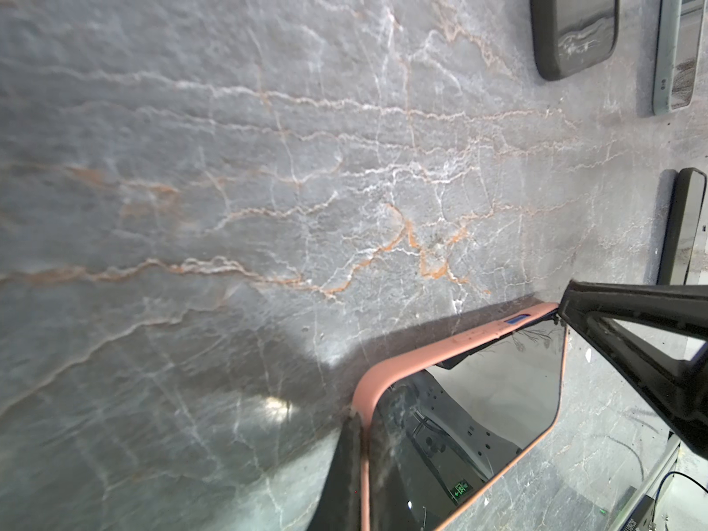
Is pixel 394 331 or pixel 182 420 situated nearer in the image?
pixel 182 420

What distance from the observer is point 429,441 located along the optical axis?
0.373 ft

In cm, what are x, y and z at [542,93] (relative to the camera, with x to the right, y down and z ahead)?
(9.4, -8.1, 14.3)

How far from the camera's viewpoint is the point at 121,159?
0.211ft

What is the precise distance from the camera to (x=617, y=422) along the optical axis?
296 millimetres

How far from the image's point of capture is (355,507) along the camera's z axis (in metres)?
0.061

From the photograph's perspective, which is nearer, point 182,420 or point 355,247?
point 182,420

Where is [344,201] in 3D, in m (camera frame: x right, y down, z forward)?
(-0.003, -0.019, 0.093)

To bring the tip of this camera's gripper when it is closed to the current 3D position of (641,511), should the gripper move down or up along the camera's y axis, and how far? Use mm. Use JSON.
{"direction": "down", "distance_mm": 261}

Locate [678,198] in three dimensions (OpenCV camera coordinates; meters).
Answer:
(0.338, -0.065, 0.293)

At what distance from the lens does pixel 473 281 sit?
0.134 meters

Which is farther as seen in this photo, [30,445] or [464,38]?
[464,38]

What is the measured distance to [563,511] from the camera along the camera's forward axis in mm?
242

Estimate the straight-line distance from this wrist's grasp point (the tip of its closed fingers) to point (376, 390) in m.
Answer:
0.013

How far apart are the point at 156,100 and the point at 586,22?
191 millimetres

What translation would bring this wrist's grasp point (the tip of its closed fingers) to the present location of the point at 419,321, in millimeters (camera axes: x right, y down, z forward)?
(24, -29, 25)

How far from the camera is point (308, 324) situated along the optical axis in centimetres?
9.3

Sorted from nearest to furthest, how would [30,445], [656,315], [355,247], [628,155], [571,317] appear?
[30,445]
[355,247]
[656,315]
[571,317]
[628,155]

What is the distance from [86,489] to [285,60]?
0.349 feet

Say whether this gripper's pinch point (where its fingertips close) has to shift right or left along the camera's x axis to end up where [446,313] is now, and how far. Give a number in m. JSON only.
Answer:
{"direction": "right", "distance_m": 0.037}

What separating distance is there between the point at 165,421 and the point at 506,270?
14.7 cm

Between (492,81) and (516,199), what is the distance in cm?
5.2

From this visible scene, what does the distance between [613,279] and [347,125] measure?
0.867 feet

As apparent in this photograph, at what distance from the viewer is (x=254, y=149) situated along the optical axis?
0.078 metres

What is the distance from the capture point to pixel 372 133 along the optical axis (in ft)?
0.313

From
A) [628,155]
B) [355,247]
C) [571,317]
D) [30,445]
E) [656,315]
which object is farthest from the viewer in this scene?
[628,155]

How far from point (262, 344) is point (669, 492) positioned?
821 mm
